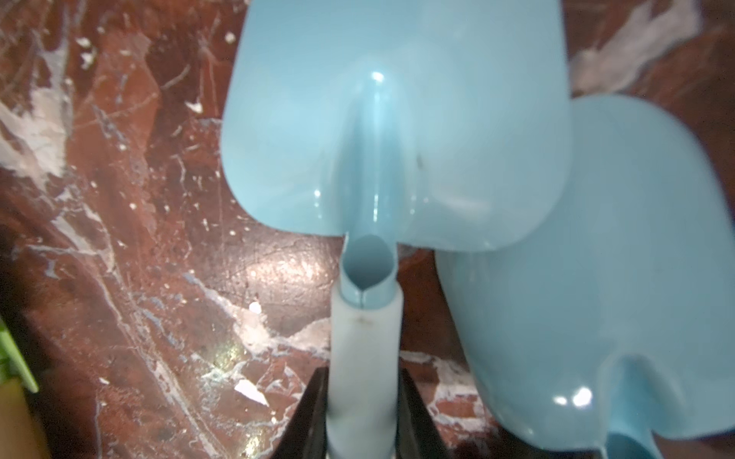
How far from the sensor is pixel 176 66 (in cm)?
7.4

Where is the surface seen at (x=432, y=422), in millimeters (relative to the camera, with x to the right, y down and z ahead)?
(19, 47, 68)

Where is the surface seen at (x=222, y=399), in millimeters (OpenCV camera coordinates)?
(-64, 73, 119)

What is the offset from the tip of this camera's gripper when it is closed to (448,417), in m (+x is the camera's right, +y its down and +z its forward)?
(0.035, 0.020, 0.009)

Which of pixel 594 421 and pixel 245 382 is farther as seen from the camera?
pixel 245 382

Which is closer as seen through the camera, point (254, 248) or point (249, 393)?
point (254, 248)

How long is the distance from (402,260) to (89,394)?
17.6 cm

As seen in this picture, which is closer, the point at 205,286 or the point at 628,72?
the point at 628,72

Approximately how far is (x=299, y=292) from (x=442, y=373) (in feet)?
0.20

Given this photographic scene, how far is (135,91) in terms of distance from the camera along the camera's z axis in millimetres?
78

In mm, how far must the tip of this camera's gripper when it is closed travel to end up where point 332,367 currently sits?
27

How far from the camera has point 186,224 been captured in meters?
0.09

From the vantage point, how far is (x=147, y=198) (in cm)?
9.0

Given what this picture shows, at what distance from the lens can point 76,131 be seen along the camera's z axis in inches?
3.34

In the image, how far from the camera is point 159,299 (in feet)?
0.34

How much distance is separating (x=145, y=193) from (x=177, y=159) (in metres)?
0.02

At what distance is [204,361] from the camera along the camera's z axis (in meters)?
0.11

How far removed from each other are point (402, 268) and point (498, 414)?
0.05 meters

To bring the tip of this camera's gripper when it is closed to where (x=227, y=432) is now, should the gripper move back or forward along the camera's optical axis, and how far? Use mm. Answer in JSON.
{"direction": "forward", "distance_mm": 32}

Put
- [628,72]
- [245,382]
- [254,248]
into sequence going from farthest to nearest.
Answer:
1. [245,382]
2. [254,248]
3. [628,72]

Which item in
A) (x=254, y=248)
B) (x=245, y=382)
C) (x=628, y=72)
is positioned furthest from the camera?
(x=245, y=382)

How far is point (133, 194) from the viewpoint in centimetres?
9.0

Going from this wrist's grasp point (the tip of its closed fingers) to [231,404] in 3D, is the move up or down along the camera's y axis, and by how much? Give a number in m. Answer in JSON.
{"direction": "down", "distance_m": 0.025}

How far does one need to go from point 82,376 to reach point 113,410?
0.02 m

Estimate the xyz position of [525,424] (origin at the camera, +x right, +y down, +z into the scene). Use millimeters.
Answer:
(49, 53, 76)

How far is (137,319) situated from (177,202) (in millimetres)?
59

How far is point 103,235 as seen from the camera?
0.10 m
